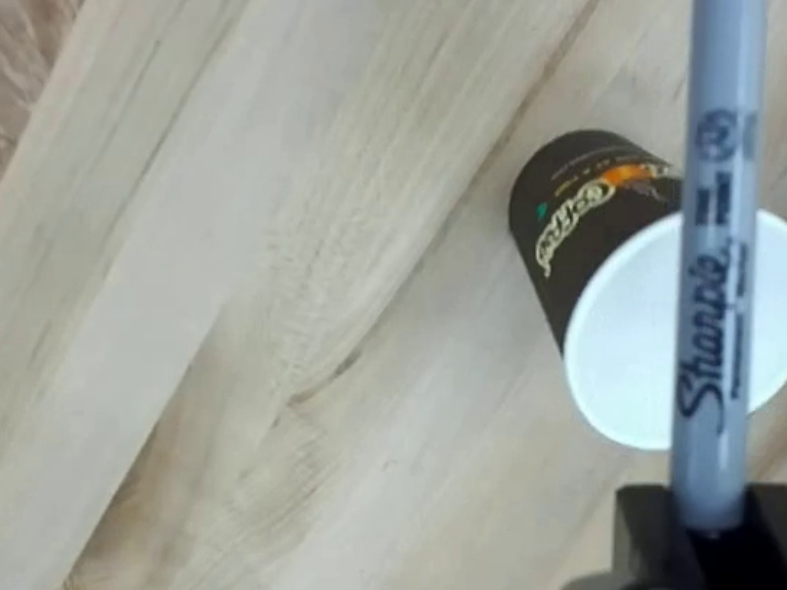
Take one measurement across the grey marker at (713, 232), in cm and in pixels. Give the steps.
True size ~ 1.0 cm
Edges: (681, 232), (753, 234)
Size in pixels = sqrt((753 - 681)**2 + (234 - 232)**2) = 72 px
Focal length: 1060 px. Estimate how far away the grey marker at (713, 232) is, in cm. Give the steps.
Distance = focal length * true size / size in pixels = 1060 * 1.0 / 72 = 14.7 cm
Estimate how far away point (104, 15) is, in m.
0.337
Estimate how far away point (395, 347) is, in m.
0.448
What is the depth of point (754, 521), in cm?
15.8
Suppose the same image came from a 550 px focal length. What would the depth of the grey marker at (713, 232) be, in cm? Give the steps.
Distance = focal length * true size / size in pixels = 550 * 1.0 / 72 = 7.6 cm
